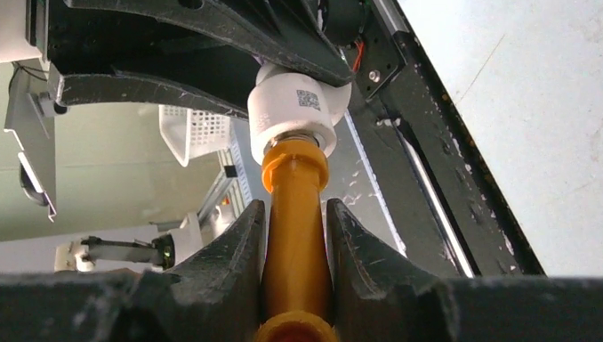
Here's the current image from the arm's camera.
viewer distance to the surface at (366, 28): 45 centimeters.
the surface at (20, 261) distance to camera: 171 centimeters.
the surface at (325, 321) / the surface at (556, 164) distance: 28 centimeters.
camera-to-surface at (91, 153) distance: 151 centimeters.
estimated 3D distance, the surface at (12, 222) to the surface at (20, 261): 20 centimeters.
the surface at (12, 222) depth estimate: 164 centimeters.
